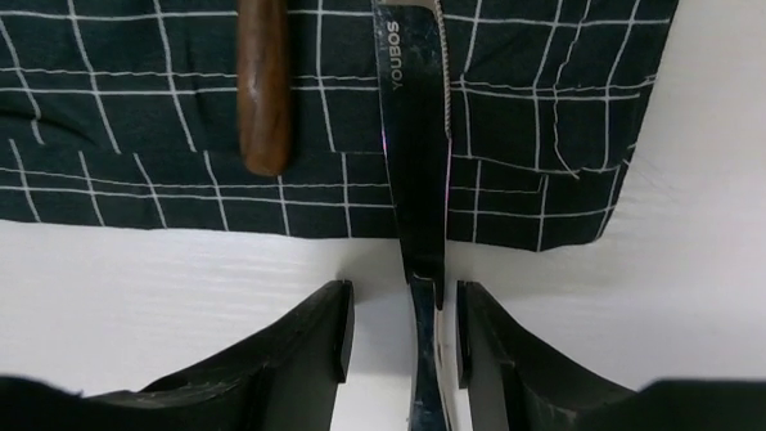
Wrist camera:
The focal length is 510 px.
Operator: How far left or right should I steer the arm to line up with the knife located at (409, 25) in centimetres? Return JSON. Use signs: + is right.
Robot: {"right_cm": 0.3}
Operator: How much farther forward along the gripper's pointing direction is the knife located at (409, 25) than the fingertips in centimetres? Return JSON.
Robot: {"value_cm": 1.8}
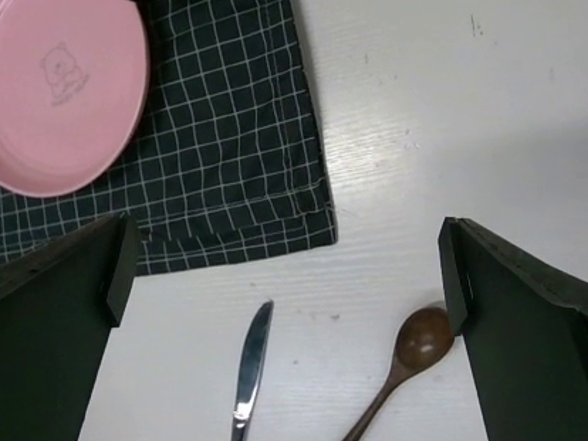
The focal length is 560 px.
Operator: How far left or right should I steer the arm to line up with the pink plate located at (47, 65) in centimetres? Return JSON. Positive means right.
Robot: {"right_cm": -20.5}
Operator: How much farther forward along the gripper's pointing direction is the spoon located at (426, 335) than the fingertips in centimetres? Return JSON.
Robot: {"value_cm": 5.7}
